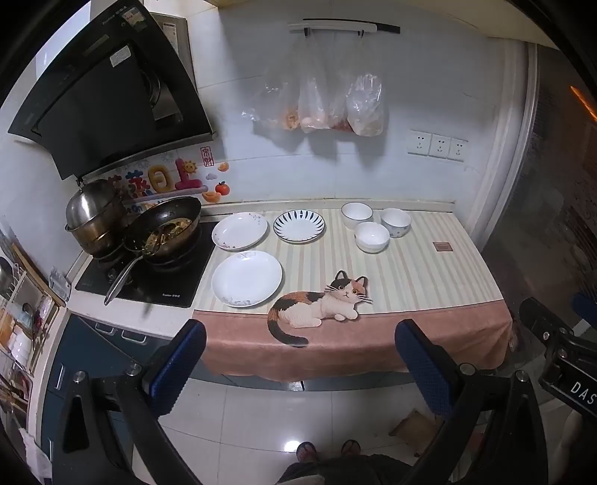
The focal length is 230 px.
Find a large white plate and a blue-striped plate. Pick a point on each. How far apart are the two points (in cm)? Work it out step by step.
Large white plate: at (246, 278), depth ≈ 68.3 cm
Blue-striped plate: at (299, 226), depth ≈ 85.3 cm
Offset across the image ≈ 23.7 cm
Depth offset = 85.3 - 68.3 = 17.0 cm
Distance = √(offset across the image² + depth offset²) = √(23.7² + 17.0²) = 29.2 cm
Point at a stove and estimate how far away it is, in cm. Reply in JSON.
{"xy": [149, 276], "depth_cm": 70.2}
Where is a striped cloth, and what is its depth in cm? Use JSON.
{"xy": [410, 284], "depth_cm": 63.0}
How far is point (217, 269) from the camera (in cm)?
68.2
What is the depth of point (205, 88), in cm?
58.1
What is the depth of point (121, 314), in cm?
59.3
